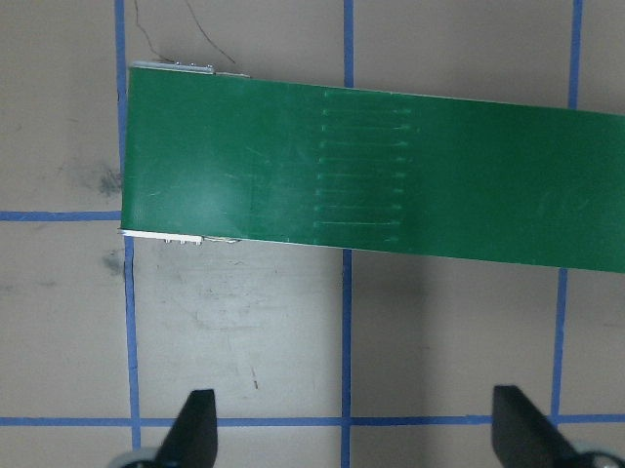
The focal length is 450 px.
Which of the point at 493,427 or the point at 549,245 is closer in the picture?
the point at 493,427

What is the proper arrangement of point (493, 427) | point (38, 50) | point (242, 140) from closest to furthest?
point (493, 427), point (242, 140), point (38, 50)

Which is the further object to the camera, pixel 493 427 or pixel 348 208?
pixel 348 208

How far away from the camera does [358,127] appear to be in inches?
16.50

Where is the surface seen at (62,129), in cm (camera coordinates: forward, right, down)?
(48.4, -27.2, -11.2)

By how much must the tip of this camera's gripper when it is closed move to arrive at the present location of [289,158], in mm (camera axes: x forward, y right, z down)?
(259, -37, -128)

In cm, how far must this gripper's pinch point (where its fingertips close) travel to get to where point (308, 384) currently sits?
37.1

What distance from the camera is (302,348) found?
1.670 ft

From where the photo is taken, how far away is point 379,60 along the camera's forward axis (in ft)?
1.579

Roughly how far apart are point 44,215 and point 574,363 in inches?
24.23

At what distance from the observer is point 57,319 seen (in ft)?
1.650

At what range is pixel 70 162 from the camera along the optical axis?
19.18 inches

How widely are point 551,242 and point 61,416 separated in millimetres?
560

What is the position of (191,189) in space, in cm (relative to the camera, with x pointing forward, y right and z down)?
(42.1, -11.6, -4.1)

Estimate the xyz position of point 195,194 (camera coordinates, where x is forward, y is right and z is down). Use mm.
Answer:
(421, -113, -36)

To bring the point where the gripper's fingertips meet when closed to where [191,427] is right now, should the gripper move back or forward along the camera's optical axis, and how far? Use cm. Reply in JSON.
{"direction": "back", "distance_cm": 4.0}

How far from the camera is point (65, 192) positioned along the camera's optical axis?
1.608 feet

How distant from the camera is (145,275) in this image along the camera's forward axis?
1.639ft

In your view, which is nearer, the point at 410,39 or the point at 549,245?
the point at 549,245

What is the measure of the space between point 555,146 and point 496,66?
4.63 inches

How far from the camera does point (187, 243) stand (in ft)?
1.630

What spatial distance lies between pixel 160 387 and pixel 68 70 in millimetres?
360

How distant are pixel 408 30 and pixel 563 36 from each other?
0.167 m

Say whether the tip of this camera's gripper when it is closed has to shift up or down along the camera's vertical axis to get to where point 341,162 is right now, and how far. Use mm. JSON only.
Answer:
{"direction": "up", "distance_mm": 125}

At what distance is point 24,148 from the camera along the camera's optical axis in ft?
1.592

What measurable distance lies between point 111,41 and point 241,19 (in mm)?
139

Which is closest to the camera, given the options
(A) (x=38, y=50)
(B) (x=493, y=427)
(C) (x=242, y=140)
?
(B) (x=493, y=427)
